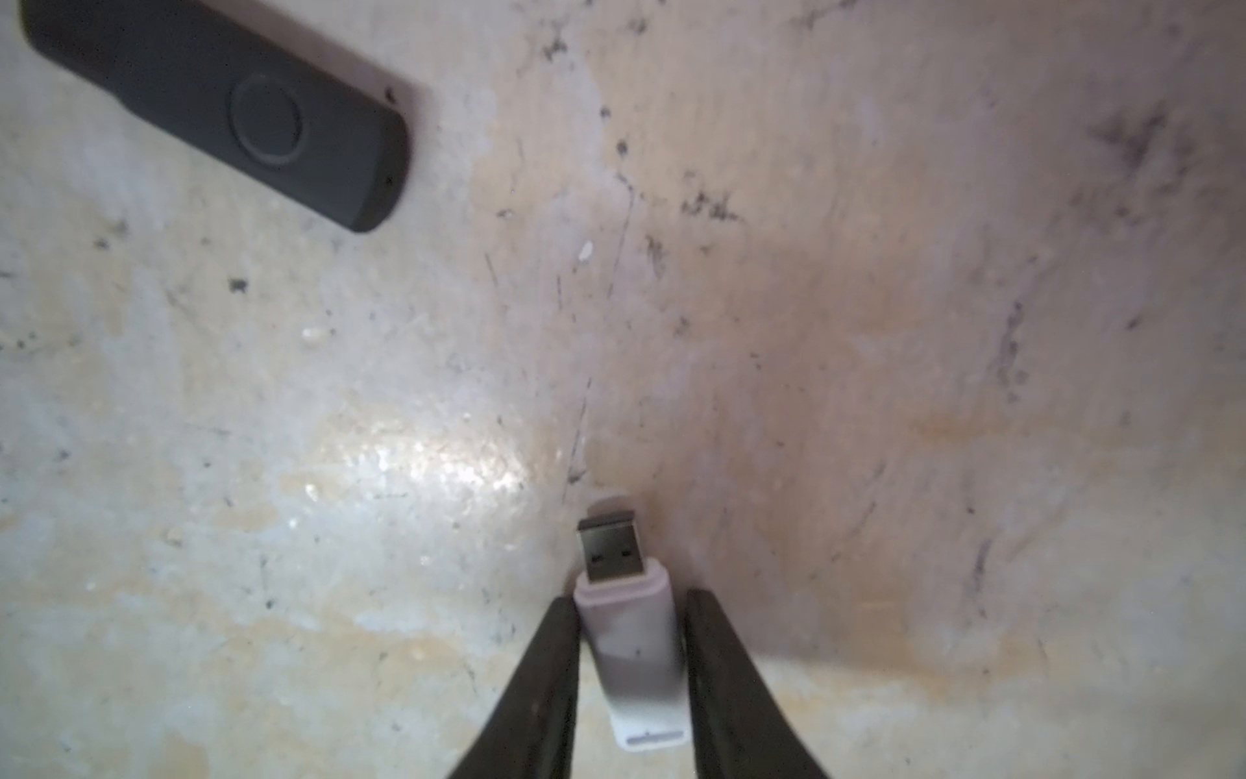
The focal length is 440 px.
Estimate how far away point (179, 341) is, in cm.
8.3
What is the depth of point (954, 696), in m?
0.102
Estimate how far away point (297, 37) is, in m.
0.069
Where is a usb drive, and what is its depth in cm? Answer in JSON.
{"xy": [633, 640], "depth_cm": 8.9}
